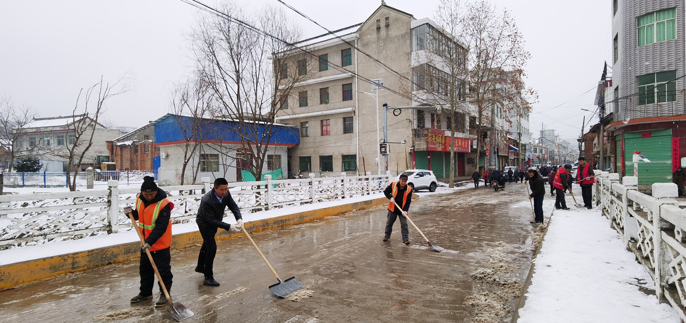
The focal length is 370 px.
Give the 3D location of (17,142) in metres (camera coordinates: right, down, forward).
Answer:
(-21.93, -1.29, 25.69)

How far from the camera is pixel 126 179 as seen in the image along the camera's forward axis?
25211 millimetres

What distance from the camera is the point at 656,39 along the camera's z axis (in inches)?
689

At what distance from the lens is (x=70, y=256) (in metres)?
5.92

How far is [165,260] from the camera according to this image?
4410 millimetres

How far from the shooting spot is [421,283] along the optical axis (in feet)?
15.6

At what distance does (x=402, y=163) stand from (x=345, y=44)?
36.6ft

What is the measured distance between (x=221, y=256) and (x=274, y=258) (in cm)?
104

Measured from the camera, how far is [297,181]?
1256 centimetres

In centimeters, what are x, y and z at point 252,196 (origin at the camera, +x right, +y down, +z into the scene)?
(-263, 103, 1088)

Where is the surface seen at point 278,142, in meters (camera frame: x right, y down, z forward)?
(-5.29, -1.56, 30.78)

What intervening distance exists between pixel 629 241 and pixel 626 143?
16901 millimetres

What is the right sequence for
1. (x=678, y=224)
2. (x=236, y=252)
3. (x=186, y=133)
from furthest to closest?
(x=186, y=133) > (x=236, y=252) > (x=678, y=224)

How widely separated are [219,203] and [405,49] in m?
25.3

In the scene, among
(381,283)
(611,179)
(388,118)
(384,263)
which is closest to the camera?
(381,283)

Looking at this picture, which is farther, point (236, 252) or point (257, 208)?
point (257, 208)

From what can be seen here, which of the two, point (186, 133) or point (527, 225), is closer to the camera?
point (527, 225)

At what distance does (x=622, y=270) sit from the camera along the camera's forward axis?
446 cm

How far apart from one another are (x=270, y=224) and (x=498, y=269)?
5942 millimetres

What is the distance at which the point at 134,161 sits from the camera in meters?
38.7

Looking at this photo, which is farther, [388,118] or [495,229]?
[388,118]

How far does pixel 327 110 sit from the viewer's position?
104 ft

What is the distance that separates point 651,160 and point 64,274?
22664mm
